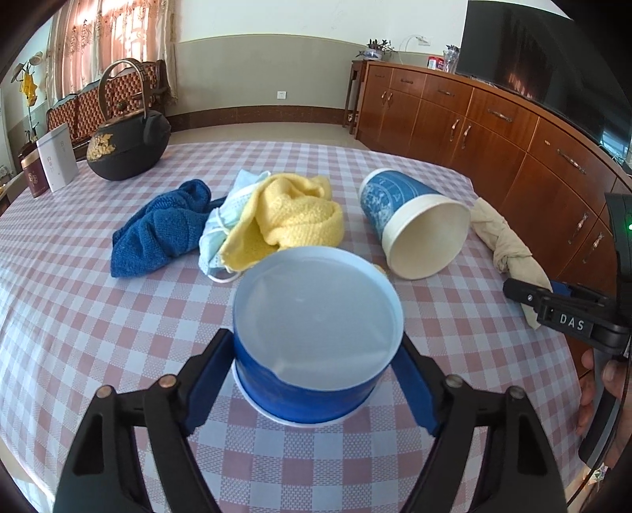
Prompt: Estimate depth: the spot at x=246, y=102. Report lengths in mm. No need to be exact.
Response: 1917 mm

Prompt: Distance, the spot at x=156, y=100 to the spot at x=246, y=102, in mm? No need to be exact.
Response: 898 mm

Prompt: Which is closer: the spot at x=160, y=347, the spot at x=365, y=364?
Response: The spot at x=365, y=364

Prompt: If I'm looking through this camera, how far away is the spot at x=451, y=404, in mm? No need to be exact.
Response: 61 mm

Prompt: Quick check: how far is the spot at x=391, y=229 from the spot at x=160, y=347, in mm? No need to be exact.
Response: 164 mm

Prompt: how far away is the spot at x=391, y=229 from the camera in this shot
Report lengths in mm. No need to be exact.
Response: 149 mm

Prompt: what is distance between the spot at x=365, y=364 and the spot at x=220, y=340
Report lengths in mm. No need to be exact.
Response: 61 mm

